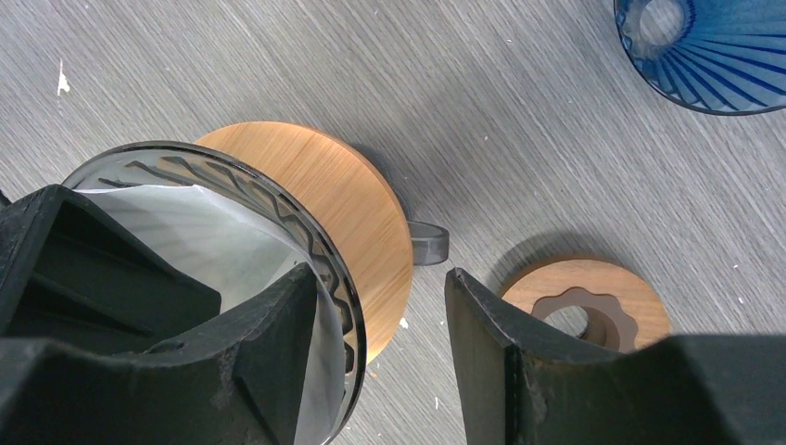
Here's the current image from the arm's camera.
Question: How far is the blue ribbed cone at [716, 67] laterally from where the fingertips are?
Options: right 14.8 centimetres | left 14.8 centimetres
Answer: right 14.8 centimetres

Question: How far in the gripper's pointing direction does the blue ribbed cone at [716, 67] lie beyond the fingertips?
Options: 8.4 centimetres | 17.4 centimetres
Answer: 8.4 centimetres

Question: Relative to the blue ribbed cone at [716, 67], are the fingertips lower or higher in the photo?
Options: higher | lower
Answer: lower

